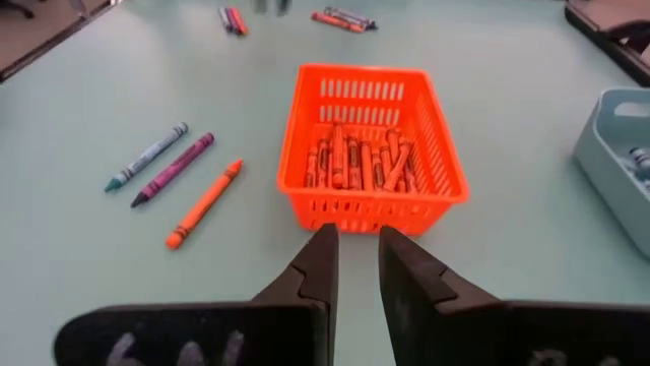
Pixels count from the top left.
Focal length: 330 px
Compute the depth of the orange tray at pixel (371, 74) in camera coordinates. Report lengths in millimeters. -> Somewhere near 287 millimeters.
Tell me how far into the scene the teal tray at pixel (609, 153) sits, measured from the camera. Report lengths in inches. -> Looks like 10.0 inches.
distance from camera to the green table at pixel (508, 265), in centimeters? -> Somewhere near 22.5 centimeters.
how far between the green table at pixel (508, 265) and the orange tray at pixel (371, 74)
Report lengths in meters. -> Best guess: 0.185 meters.
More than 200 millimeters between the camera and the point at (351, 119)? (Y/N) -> Y
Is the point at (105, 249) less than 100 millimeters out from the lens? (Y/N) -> N
